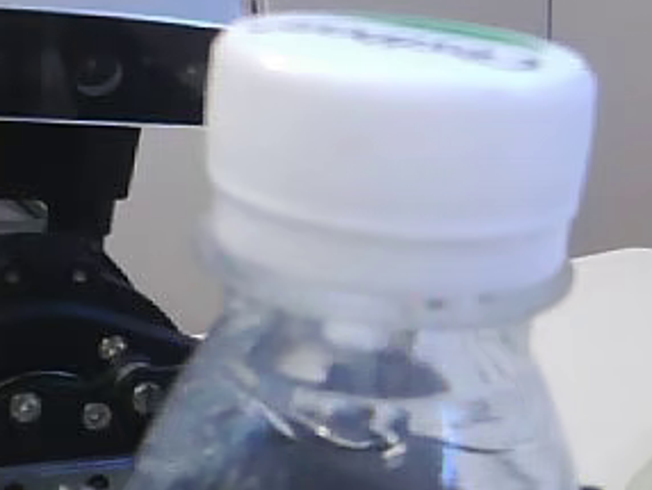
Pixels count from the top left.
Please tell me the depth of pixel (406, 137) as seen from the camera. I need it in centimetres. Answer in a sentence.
The camera is 8.3 cm from pixel (406, 137).
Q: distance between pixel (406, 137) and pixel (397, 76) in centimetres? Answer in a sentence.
I get 0.5 cm.
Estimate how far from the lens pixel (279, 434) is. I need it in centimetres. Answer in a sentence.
The depth is 9.0 cm.
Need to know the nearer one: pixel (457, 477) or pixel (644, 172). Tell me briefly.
pixel (457, 477)
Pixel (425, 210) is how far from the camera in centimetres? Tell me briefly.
Somewhere near 8.4 cm.
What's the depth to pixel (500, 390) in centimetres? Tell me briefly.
Approximately 9.1 cm.
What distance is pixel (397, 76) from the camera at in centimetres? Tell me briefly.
About 8.5 cm from the camera.
